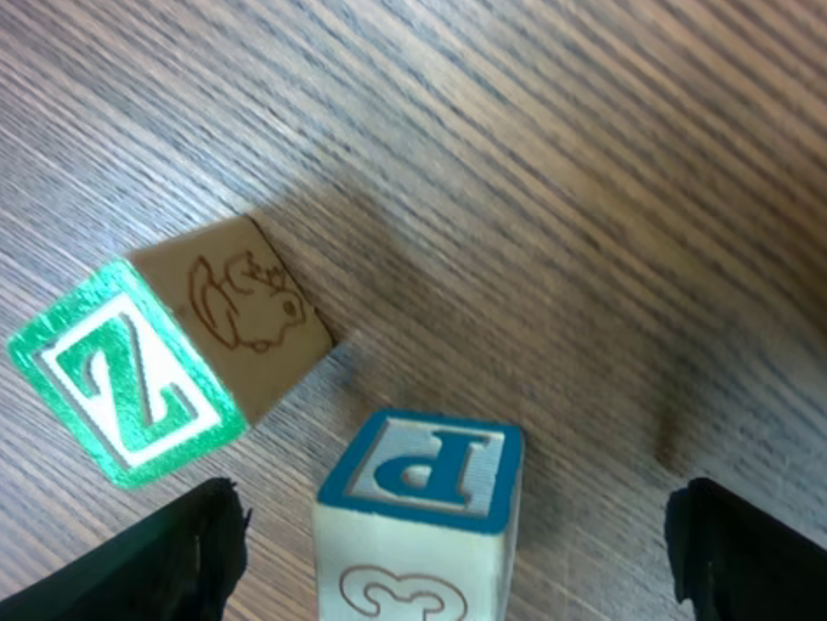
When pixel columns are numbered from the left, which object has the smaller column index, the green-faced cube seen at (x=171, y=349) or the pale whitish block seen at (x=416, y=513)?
the green-faced cube

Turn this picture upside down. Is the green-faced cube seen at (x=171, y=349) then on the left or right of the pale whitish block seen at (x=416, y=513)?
right

